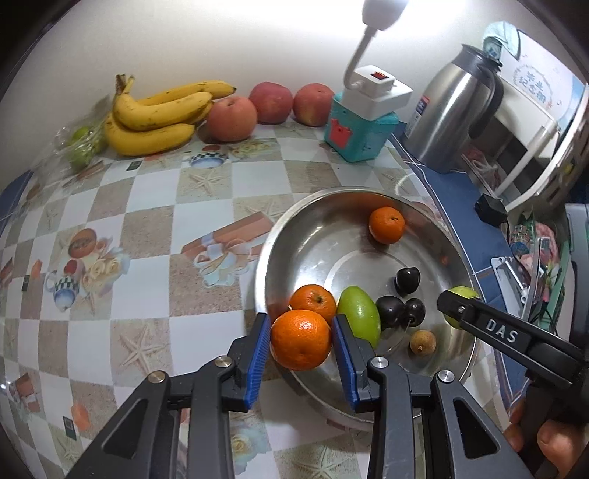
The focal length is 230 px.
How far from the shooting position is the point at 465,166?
43.5 cm

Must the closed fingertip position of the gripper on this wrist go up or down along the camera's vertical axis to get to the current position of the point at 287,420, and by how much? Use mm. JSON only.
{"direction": "down", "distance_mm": 92}

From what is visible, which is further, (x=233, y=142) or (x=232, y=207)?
(x=233, y=142)

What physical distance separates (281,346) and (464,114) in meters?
0.44

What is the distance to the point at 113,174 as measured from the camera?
22.5 centimetres

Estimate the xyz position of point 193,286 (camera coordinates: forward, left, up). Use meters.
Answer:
(0.184, 0.093, -0.024)

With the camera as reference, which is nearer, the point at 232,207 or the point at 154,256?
the point at 154,256

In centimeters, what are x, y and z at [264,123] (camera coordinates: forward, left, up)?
(32.5, 5.6, 22.6)

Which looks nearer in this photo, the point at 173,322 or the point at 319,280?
the point at 173,322

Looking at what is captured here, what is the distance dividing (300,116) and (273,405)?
1.287ft

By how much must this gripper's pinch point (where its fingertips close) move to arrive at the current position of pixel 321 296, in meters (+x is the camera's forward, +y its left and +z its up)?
(0.040, -0.017, 0.007)

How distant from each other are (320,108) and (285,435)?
41.7 cm

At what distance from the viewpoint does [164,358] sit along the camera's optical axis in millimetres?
150

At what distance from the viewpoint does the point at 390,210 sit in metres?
0.22

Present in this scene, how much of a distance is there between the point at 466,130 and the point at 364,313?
0.39 metres

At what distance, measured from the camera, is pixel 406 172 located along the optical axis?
32.0 cm

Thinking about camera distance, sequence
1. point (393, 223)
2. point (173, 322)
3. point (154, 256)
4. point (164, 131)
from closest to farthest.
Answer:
point (173, 322) → point (154, 256) → point (393, 223) → point (164, 131)

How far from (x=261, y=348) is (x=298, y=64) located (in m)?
0.45

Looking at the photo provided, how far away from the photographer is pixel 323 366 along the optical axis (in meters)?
0.17

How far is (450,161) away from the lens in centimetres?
33.9

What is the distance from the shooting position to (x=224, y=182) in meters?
0.24

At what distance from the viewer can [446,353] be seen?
0.600ft

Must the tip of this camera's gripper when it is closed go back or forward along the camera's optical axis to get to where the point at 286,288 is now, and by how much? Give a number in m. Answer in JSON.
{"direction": "forward", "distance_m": 0.060}

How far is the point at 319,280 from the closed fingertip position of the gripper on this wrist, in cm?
8.0

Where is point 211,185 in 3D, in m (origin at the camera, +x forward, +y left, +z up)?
(0.238, 0.101, 0.086)

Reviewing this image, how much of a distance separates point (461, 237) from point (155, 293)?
0.40 meters

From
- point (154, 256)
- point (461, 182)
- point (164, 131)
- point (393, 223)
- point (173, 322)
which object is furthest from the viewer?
point (461, 182)
